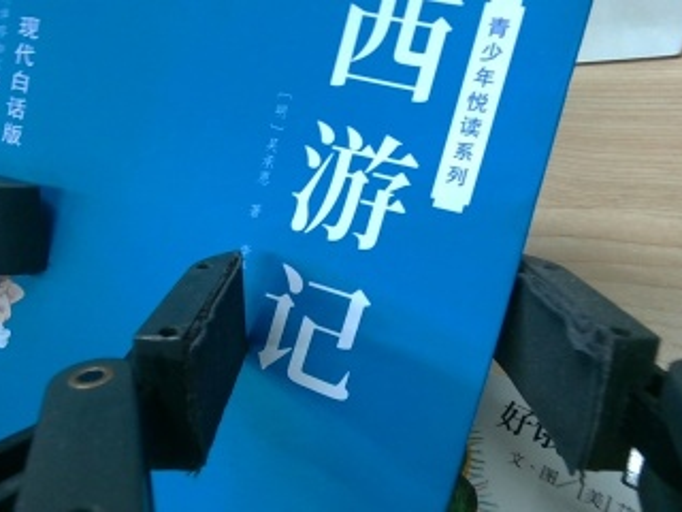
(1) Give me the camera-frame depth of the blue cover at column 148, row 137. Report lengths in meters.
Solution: 0.112 meters
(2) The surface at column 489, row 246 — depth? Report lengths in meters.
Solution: 0.086 meters
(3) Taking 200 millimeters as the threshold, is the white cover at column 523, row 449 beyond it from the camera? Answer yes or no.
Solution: No
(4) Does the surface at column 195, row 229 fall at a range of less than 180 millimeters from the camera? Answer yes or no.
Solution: Yes
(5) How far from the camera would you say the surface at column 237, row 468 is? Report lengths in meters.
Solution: 0.096 meters
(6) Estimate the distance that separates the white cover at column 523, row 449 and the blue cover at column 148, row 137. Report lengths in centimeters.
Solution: 12.4 centimeters
